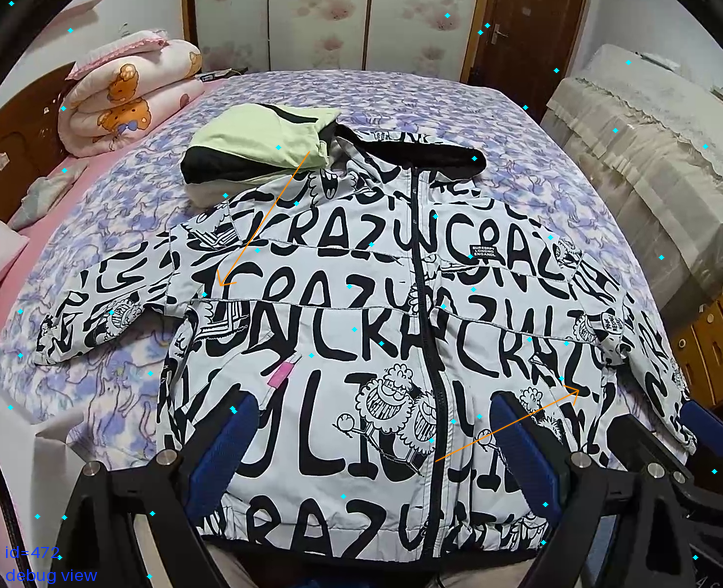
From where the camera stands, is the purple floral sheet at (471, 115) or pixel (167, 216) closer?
That's pixel (167, 216).
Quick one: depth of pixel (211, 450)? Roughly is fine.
Approximately 7 cm.
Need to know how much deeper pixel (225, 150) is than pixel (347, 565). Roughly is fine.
23 cm.
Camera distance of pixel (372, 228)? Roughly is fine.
I'd say 49 cm.
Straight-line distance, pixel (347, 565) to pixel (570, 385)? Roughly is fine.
It's about 35 cm.
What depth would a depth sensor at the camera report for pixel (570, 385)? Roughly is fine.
Looks like 32 cm.
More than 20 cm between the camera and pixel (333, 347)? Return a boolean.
True
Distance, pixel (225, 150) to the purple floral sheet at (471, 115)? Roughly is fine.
My estimate is 86 cm.
